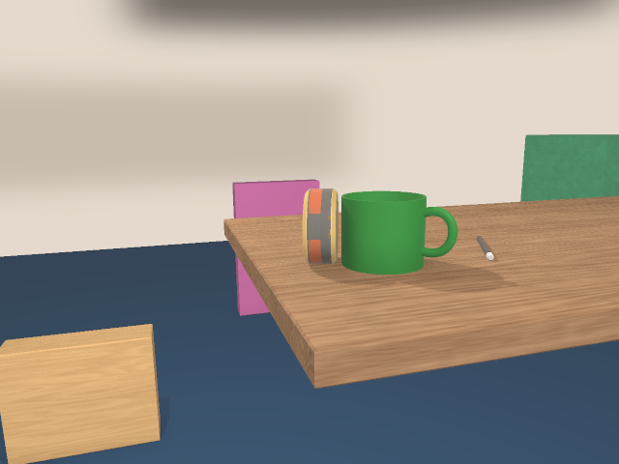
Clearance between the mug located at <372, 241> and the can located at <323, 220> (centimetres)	0.5 centimetres
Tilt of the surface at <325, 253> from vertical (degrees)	34 deg
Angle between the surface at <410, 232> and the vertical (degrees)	0 deg
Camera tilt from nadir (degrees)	78 deg
